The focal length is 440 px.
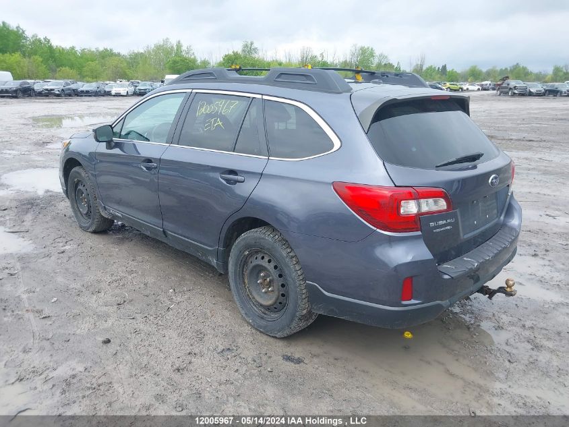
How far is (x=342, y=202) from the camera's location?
9.09ft

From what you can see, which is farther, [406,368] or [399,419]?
[406,368]

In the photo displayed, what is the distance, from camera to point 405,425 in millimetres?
2565

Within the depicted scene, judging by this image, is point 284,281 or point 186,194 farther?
point 186,194

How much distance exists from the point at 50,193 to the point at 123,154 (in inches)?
139

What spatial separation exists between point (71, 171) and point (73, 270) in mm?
1664

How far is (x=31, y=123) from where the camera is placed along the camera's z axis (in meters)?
18.2

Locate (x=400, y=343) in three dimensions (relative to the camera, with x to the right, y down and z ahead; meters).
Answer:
(0.89, 1.00, 3.41)

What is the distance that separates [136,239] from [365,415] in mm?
3683

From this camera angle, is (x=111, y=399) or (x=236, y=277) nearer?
(x=111, y=399)

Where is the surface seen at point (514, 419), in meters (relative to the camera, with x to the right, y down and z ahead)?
(1.37, 1.22, 2.63)

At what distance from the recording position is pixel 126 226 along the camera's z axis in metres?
5.89

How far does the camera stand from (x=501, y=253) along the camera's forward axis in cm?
325

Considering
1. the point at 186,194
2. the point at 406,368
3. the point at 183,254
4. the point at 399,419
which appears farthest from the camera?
the point at 183,254

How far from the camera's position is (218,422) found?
2.58 m

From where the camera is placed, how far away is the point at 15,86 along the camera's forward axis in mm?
39637

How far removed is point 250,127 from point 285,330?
158 cm

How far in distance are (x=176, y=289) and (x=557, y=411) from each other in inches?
122

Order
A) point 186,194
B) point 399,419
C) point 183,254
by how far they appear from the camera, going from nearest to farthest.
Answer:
point 399,419
point 186,194
point 183,254

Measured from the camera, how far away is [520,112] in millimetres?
26996

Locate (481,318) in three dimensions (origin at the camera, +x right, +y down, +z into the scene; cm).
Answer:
(166, 89, 374)

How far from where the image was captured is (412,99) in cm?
311

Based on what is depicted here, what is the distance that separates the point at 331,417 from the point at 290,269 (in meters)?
0.97
